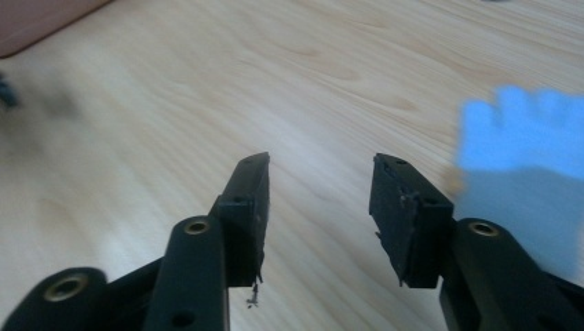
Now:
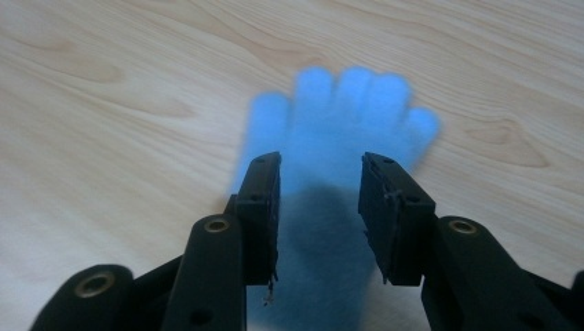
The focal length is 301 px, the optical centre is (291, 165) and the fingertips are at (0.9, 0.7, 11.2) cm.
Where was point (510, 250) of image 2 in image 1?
out of view
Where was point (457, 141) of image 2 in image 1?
out of view
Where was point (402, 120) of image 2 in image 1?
out of view
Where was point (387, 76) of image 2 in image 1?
[576, 98]
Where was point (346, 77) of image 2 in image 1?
[541, 96]
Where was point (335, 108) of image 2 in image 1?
[538, 118]
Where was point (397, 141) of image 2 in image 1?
out of view
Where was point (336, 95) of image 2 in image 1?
[537, 109]
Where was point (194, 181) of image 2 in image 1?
[424, 154]
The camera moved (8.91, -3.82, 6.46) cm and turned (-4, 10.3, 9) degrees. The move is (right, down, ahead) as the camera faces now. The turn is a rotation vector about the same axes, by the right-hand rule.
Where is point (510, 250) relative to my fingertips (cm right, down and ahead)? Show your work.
Match in image 1: out of view, so can't triangulate
Estimated depth ~ 12.2 cm
Right of the camera = (x - centre x) * depth / focal length = (510 - 291) * 12.2 / 301 = 8.9 cm
Down from the camera = (y - centre y) * depth / focal length = (250 - 165) * 12.2 / 301 = 3.4 cm
From the fingertips = (right, down, depth) - fingertips = (8.9, 3.4, 12.2) - (0.9, 0.7, 11.2) = (8.0, 2.7, 1.0) cm
Is that point where the fingertips would close? no
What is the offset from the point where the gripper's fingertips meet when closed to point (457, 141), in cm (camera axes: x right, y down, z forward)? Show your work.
Match in image 1: out of view, so can't triangulate
Estimated depth ~ 14.4 cm
Right of the camera = (x - centre x) * depth / focal length = (457 - 291) * 14.4 / 301 = 7.9 cm
Down from the camera = (y - centre y) * depth / focal length = (141 - 165) * 14.4 / 301 = -1.1 cm
From the fingertips = (right, down, depth) - fingertips = (7.9, -1.1, 14.4) - (0.9, 0.7, 11.2) = (7.0, -1.8, 3.2) cm
Is that point where the fingertips would close? no
